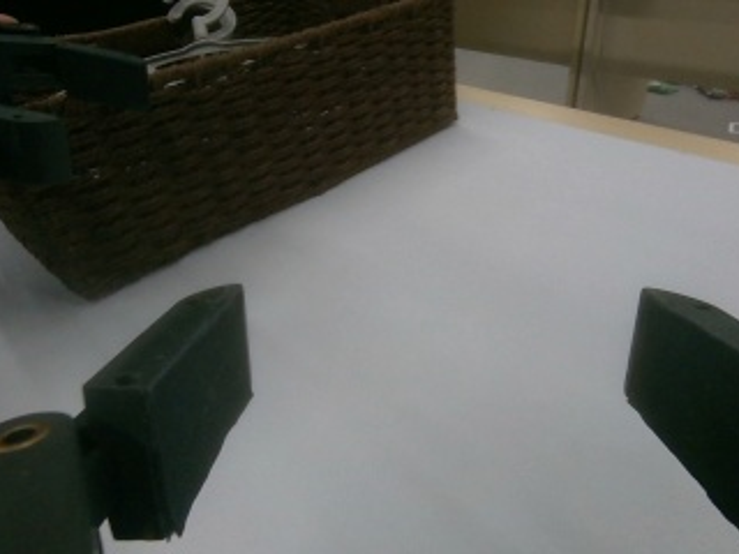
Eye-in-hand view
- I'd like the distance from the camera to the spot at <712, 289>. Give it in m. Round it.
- 0.28 metres
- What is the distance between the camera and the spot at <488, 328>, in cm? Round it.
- 27 centimetres
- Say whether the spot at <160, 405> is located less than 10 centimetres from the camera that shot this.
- yes
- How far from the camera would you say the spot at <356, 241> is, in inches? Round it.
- 14 inches
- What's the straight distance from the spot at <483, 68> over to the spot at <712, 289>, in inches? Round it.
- 96 inches
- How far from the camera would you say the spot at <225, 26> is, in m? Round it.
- 0.51 metres
